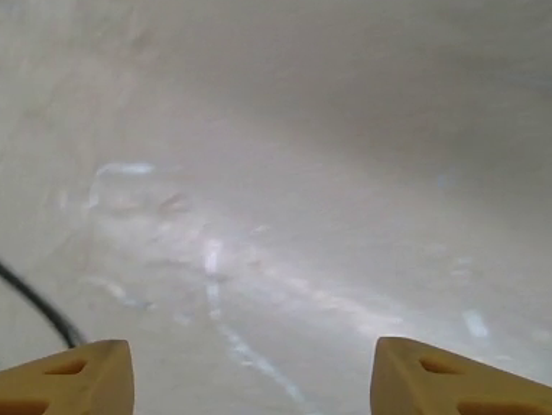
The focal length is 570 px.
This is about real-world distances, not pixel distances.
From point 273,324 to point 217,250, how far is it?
0.030m

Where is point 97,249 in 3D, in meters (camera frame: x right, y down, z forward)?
(-0.062, 0.014, 0.195)

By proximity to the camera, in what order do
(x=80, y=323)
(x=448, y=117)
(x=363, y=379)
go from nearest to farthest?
(x=448, y=117) → (x=363, y=379) → (x=80, y=323)

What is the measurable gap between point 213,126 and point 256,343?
7.2 centimetres

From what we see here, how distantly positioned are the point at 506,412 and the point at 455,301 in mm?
97

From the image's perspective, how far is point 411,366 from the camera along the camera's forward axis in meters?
0.083

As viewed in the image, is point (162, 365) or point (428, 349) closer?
point (428, 349)

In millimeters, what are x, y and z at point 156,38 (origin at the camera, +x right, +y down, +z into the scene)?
(-37, -53, 172)

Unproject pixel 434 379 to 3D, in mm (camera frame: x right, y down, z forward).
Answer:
(21, 23, 79)

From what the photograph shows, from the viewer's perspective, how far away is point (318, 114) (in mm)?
166

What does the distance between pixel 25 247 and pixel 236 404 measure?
0.093m

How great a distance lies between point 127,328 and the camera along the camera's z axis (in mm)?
200

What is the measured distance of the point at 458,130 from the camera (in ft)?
0.519

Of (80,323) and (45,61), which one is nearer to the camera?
(45,61)

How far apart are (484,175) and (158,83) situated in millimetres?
101

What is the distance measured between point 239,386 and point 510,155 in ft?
0.369

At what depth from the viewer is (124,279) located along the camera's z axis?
0.641ft

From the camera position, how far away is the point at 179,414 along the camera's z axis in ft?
0.664

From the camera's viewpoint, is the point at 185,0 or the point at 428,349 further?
the point at 185,0

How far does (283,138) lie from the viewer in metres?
0.170

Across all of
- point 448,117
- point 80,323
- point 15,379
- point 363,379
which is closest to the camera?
point 15,379

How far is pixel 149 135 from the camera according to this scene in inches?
7.11

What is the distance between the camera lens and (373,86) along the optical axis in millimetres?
161
